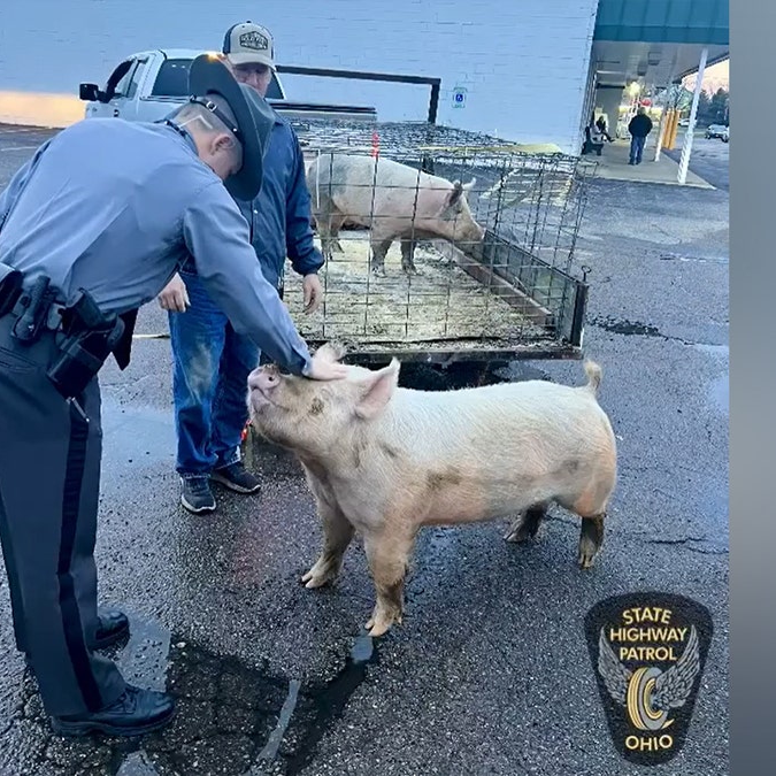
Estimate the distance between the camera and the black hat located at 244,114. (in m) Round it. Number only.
2.2

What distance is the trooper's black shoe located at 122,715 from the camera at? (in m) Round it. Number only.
2.3

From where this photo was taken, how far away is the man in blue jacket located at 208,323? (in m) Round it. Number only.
3.1

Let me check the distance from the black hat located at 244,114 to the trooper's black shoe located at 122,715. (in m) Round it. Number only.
1.5

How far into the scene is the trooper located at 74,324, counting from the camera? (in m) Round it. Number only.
2.0

